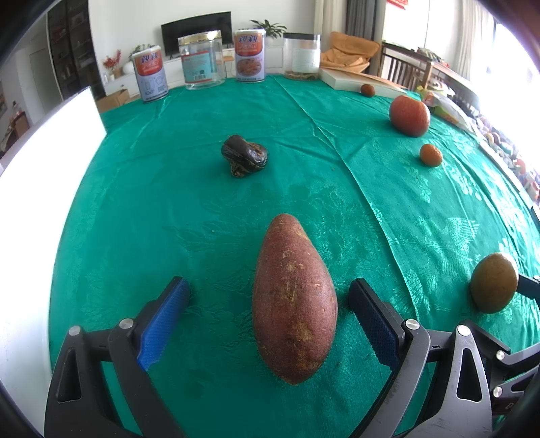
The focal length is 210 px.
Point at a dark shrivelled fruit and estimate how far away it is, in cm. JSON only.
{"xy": [245, 155], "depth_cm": 15.3}
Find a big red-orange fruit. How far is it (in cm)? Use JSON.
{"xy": [409, 115], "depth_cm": 21.0}
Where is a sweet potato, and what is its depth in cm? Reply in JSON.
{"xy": [294, 298], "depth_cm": 7.4}
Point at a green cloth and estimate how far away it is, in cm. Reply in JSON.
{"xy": [169, 202], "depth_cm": 15.5}
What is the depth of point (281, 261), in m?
0.087
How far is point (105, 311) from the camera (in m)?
0.099
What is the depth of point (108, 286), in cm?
11.0
